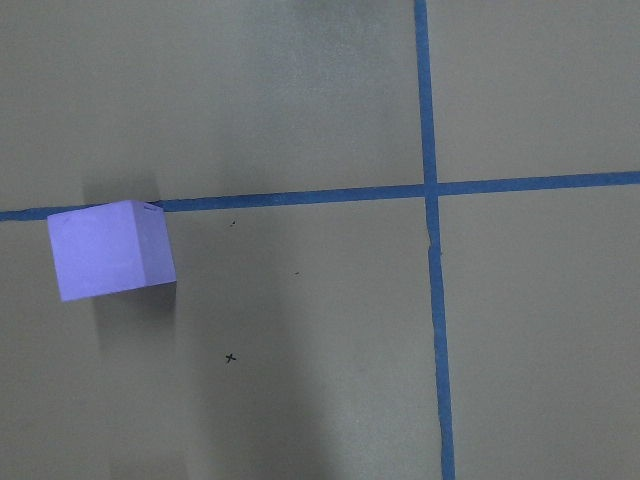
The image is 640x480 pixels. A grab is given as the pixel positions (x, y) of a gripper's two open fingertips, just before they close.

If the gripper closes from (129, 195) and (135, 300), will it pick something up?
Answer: Yes

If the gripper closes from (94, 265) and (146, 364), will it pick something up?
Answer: No

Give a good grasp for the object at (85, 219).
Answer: [[91, 305], [141, 194]]

